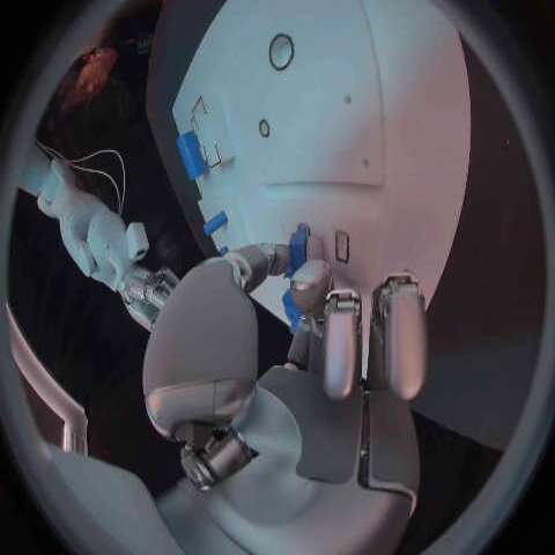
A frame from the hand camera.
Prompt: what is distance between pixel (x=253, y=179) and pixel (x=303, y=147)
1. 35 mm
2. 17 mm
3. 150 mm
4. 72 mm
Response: 4

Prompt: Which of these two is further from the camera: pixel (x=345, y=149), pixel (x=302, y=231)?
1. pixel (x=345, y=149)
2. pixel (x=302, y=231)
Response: 2

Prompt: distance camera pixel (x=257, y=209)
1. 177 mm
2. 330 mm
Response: 1

